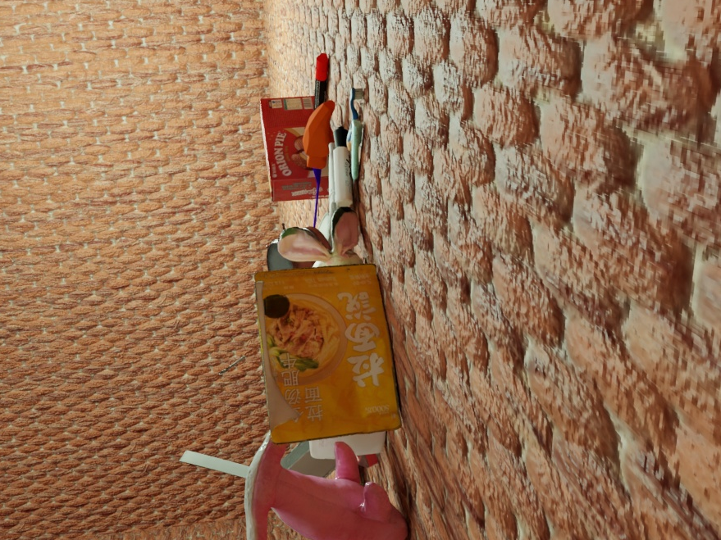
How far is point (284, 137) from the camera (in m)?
1.395
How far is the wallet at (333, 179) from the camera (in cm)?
115.4
